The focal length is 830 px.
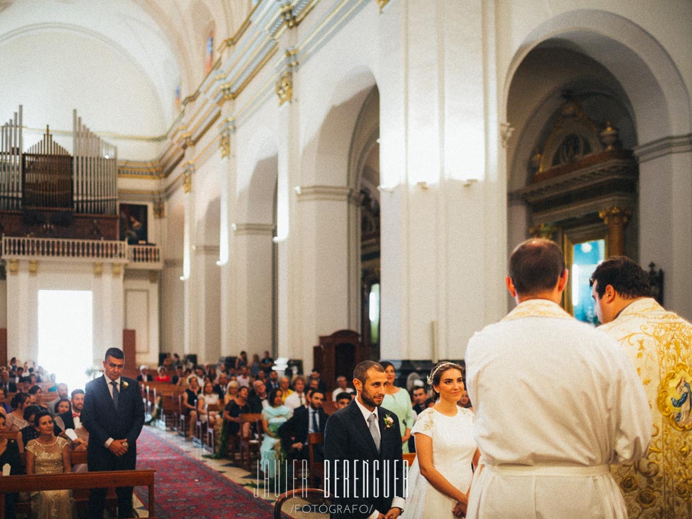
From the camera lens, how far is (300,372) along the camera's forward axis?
1580cm

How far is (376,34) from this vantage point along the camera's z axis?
511 inches

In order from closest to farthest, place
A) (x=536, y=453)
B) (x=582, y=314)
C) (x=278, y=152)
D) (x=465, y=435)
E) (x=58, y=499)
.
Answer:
(x=536, y=453) → (x=465, y=435) → (x=58, y=499) → (x=582, y=314) → (x=278, y=152)

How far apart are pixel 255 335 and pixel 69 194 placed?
40.7 ft

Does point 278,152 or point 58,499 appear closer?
point 58,499

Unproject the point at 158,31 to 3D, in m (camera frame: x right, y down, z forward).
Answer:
(-6.46, -7.87, 28.53)

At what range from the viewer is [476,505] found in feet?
9.47

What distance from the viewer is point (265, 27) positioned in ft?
57.7

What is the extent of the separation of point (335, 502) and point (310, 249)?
38.4 feet

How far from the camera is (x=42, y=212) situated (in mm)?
29081

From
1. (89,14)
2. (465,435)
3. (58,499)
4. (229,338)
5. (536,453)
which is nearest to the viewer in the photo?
(536,453)

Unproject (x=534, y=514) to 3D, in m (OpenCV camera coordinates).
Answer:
(0.62, 0.84, 2.74)

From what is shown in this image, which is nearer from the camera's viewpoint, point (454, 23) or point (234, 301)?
point (454, 23)

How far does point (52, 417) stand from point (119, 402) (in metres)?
1.86

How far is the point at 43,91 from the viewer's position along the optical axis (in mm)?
31023

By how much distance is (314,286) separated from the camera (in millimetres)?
15750

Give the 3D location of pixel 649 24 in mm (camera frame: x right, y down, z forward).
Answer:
(4313, -3339, 11851)

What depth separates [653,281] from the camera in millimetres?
11923

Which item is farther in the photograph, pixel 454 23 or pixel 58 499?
pixel 454 23

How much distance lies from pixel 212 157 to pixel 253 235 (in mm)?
4291

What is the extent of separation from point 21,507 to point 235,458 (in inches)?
190

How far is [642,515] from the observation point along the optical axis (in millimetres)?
3385

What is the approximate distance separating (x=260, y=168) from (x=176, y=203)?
11094mm
